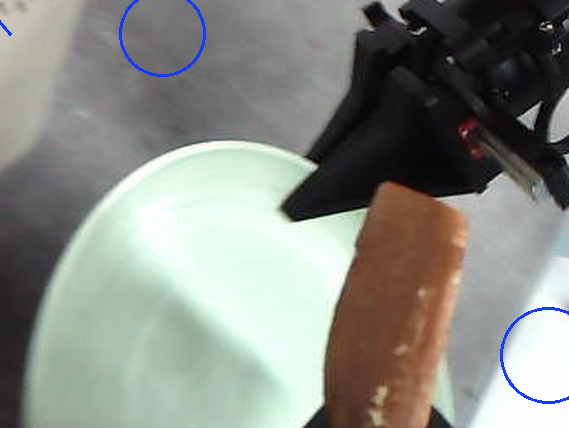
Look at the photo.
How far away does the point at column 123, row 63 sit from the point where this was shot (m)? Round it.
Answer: Around 0.50m.
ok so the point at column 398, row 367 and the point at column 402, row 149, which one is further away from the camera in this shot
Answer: The point at column 402, row 149.
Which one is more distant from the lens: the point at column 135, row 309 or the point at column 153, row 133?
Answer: The point at column 153, row 133.
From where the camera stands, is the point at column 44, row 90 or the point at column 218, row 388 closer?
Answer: The point at column 218, row 388.
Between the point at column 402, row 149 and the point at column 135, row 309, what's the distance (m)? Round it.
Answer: Around 0.13m.
